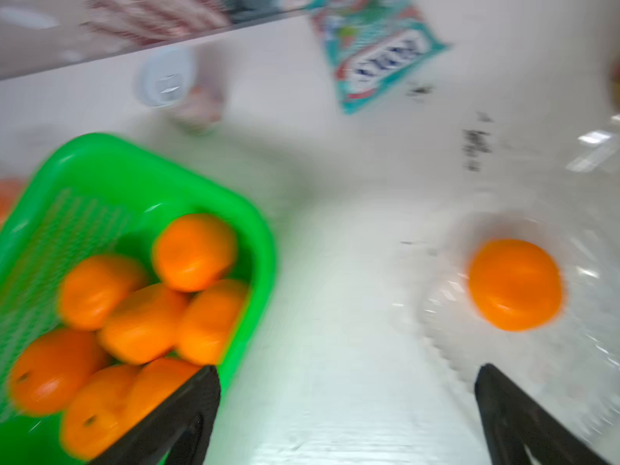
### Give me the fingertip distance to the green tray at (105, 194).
14 in away.

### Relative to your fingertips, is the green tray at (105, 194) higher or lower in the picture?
In the picture, the green tray at (105, 194) appears higher than the fingertips.

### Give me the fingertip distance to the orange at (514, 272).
7 in away.

